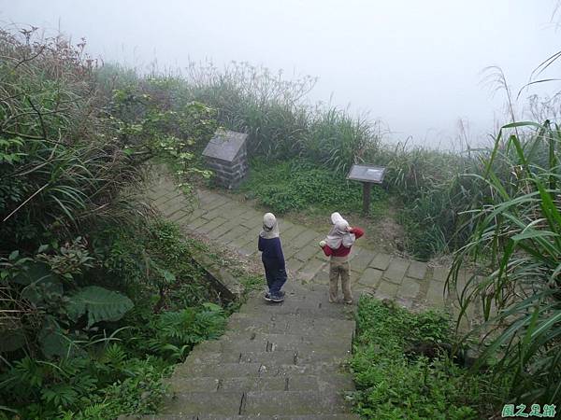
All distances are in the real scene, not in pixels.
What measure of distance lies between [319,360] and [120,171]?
2.06 m

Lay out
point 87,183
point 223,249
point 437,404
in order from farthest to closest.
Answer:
point 223,249, point 87,183, point 437,404

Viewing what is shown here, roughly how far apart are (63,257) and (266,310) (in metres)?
1.84

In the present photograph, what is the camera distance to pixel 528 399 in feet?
5.67

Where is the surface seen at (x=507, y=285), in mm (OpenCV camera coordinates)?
(1135, 377, 2092)

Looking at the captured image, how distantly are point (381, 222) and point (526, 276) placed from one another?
3.64 metres

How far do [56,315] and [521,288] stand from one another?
2770 mm

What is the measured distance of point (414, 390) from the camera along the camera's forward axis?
80.2 inches

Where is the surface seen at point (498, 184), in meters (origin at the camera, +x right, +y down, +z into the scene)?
(1.00, -0.12, 1.91)

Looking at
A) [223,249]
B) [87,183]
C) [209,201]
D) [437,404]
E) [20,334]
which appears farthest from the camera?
[209,201]

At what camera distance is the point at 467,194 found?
539 cm

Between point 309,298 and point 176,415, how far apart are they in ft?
7.20

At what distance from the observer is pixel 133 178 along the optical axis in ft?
11.1

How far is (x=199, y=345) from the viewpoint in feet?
9.61

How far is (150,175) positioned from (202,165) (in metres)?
3.03

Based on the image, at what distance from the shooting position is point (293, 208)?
591 cm

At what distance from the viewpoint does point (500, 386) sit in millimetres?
2037

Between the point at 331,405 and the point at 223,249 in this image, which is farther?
the point at 223,249

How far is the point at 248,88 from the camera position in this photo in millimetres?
7770

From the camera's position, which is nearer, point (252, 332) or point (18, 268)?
point (18, 268)

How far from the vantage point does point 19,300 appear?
2.48m

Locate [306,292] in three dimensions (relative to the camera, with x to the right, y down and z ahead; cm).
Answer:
(26, 83, 418)
